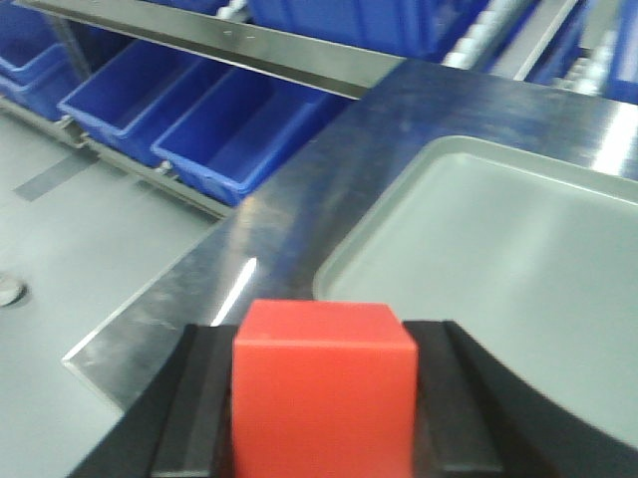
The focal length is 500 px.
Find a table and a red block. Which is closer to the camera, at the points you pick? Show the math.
Table: at (259, 240), depth ~ 44.2 cm
Red block: at (324, 392), depth ~ 8.7 cm
Depths: 8.7 < 44.2
Closer to the camera: red block
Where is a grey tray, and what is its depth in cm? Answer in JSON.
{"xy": [519, 259], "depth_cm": 38.0}
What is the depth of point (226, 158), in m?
1.385
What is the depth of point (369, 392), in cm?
8.8
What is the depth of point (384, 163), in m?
0.488
